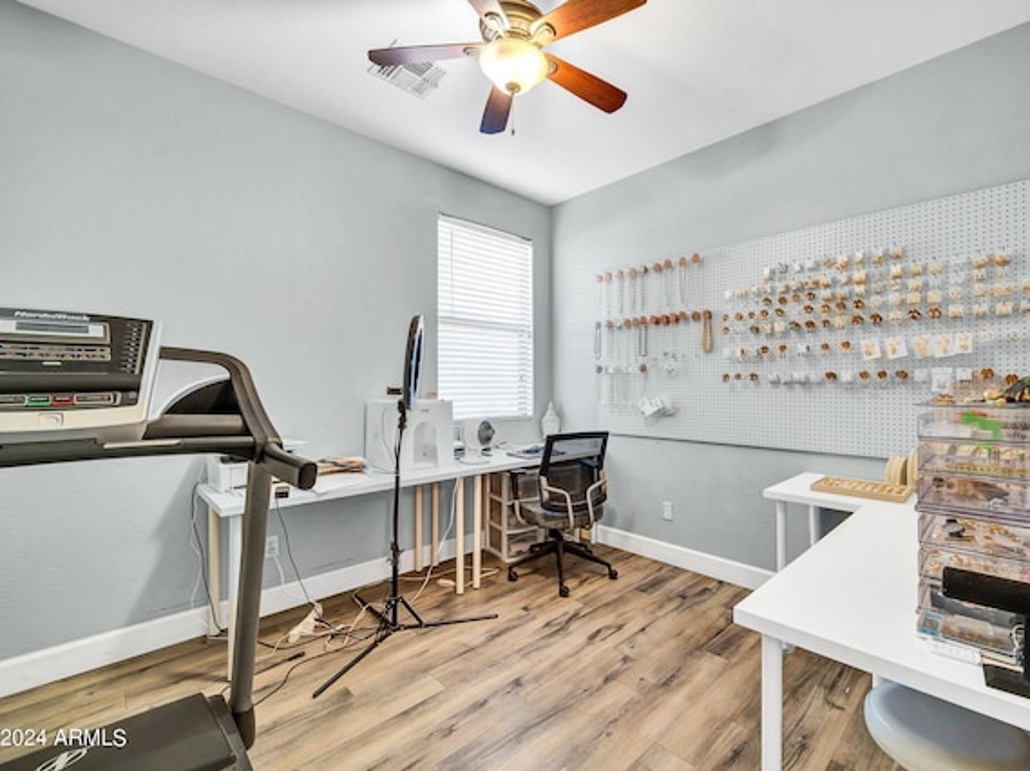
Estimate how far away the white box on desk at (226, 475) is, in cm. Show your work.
Edge pixels: (205, 473), (247, 473)
Real size ≈ 19.7 cm
Size in the image = 247 - 205 = 42 px
Focal length ≈ 470 px
Depth = focal length * real size / size in the image = 470 * 19.7 / 42 = 220.5 cm
